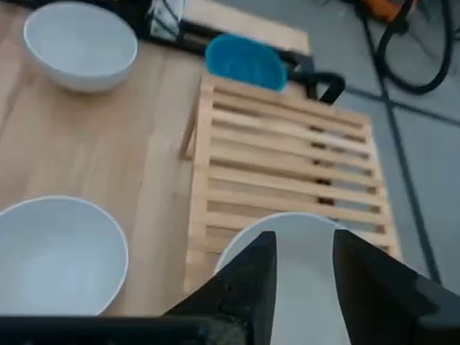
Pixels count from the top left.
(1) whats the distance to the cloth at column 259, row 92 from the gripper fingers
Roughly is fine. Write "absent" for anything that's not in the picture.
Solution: absent
